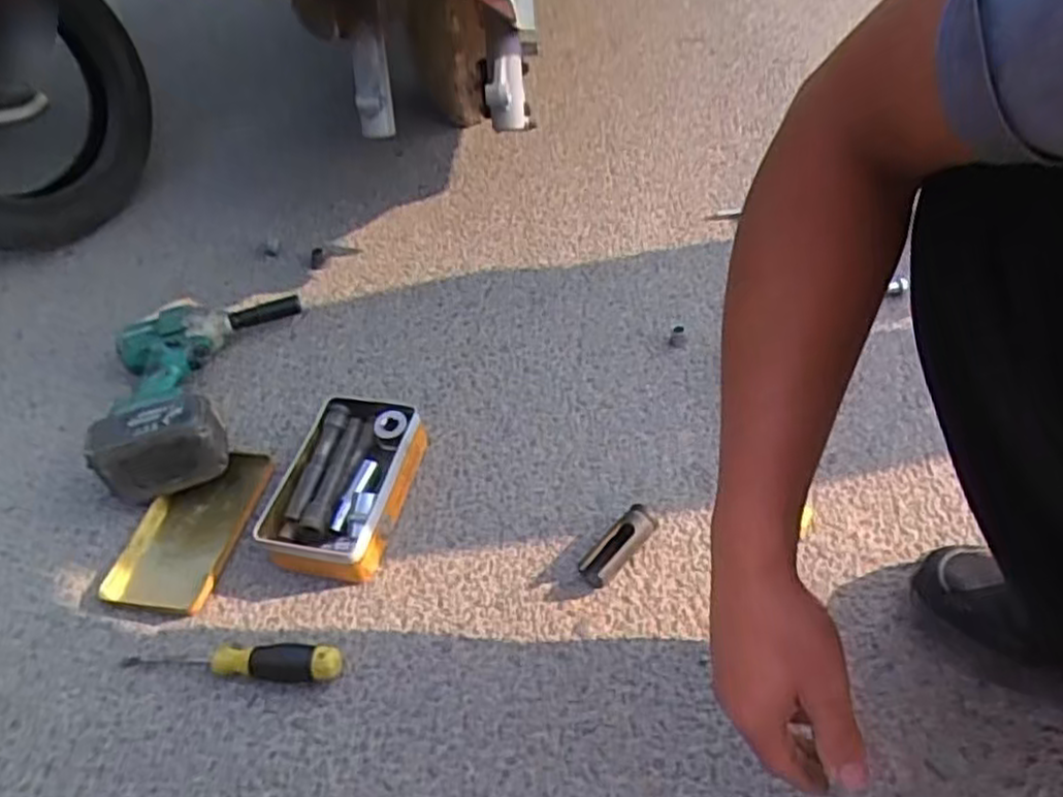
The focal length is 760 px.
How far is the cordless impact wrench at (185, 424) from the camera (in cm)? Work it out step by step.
Edges: (296, 294), (117, 498)
Real size across the view ≈ 28.9 cm
Apparent size = √((296 - 117)² + (498 - 294)²) = 271 px
Depth = focal length · real size / apparent size = 760 · 28.9 / 271 = 81.0 cm
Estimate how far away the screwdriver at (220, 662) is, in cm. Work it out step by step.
Edges: (121, 664), (344, 662)
Real size across the view ≈ 18.3 cm
Apparent size = √((344 - 121)² + (664 - 662)²) = 223 px
Depth = focal length · real size / apparent size = 760 · 18.3 / 223 = 62.4 cm
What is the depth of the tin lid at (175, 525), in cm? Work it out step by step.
Edges: (243, 452), (142, 609)
Real size across the view ≈ 17.7 cm
Apparent size = √((243 - 142)² + (609 - 452)²) = 187 px
Depth = focal length · real size / apparent size = 760 · 17.7 / 187 = 71.9 cm
